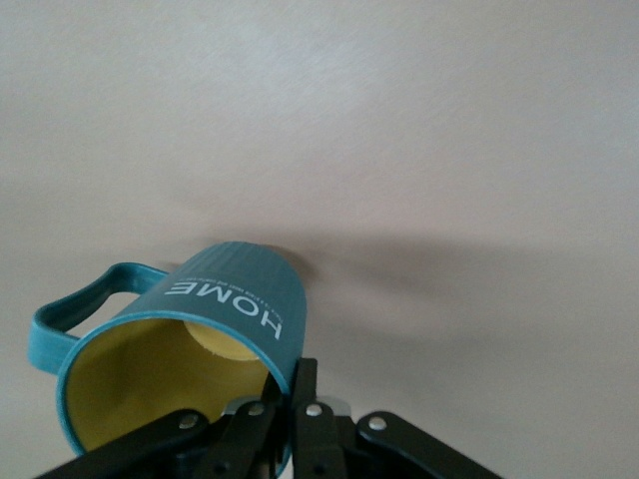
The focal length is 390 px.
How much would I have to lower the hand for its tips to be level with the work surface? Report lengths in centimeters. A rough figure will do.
8 cm.
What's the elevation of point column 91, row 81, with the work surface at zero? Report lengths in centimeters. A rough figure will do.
0 cm.
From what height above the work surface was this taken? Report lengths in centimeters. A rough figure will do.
23 cm.
